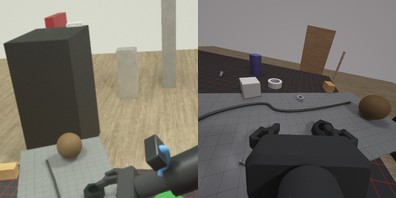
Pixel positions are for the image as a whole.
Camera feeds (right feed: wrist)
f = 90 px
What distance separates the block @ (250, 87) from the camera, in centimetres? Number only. 22.5
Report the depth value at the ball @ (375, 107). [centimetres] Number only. 21.6
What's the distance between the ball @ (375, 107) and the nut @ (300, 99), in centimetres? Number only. 18.4
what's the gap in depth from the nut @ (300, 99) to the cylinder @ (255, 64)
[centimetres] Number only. 8.5
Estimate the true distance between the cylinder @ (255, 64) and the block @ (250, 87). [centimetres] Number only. 16.3
